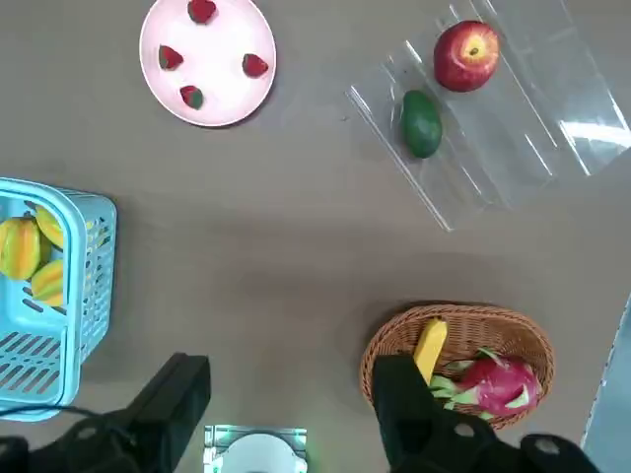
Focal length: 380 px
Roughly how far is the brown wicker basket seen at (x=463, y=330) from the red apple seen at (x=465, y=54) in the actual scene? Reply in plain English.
Best guess: 46.9 centimeters.
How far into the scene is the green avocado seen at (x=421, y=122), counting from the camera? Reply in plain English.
53.7 centimeters, roughly.
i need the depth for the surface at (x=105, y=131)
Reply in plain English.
I'd say 59.6 centimeters.
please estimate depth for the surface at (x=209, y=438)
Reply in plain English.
Around 73.9 centimeters.
